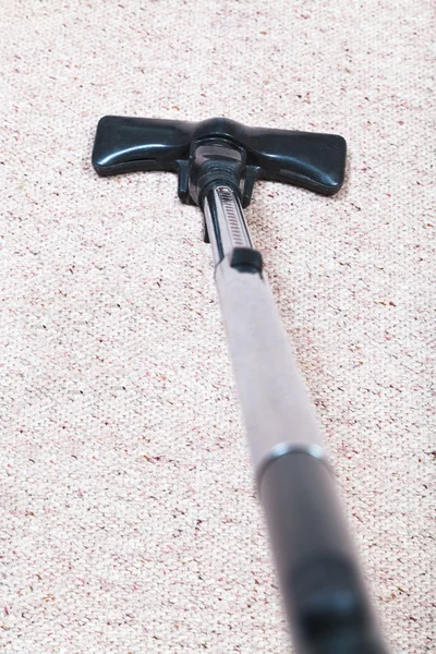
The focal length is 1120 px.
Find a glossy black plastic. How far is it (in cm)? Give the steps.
Location: (256, 146)
Endpoints: (95, 140), (343, 161)
Apparent size = √((343 − 95)² + (161 − 140)²) = 249 px
Actual size ≈ 27.5 cm
Depth = focal length × actual size / apparent size = 1120 × 27.5 / 249 = 123.7 cm
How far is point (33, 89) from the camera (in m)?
1.313
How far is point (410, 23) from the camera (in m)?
1.407
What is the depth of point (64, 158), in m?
1.266
